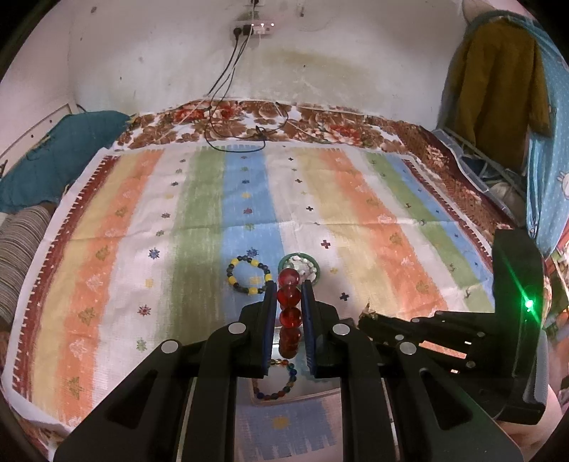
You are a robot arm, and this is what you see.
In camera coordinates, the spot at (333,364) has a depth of 6.3 cm.
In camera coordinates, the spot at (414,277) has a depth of 40.8 cm.
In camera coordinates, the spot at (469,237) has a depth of 54.1 cm.
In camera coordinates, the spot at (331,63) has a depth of 77.5 cm.
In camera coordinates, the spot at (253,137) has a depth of 74.4 cm.
